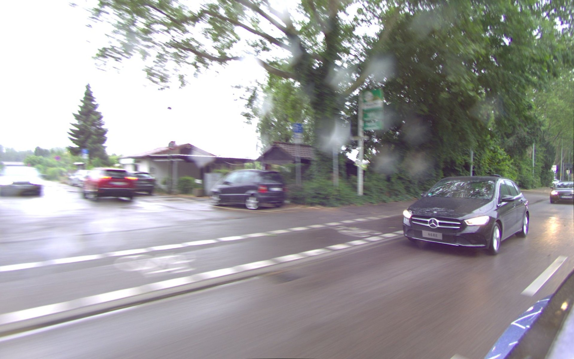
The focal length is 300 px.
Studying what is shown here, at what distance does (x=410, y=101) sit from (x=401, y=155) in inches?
163

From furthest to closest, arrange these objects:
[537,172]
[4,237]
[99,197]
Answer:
[537,172] > [99,197] > [4,237]

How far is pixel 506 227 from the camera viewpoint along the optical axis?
6153mm

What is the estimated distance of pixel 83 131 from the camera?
32153mm

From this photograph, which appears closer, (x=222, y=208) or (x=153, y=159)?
(x=222, y=208)

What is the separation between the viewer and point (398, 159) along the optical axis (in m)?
16.8

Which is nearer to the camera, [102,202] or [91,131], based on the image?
[102,202]

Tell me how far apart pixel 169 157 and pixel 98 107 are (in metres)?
17.6

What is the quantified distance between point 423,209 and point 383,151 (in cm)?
1056

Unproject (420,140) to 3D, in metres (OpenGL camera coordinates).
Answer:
(8.17, 2.05, -17.71)

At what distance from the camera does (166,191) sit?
20200 millimetres

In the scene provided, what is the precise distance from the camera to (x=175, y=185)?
63.8ft

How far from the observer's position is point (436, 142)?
58.2ft

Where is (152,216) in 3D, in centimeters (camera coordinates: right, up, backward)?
(-366, -108, -831)

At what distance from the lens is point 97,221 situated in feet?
24.2

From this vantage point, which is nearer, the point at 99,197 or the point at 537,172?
the point at 99,197

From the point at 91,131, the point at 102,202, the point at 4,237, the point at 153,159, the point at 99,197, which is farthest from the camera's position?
the point at 91,131

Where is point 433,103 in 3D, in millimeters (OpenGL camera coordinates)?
(9065, 4199, -17836)

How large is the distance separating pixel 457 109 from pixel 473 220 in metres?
14.0

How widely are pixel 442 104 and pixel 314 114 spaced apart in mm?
8102

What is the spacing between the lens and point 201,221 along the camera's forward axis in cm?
781

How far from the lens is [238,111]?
17219 millimetres

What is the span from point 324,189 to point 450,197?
6.16 m
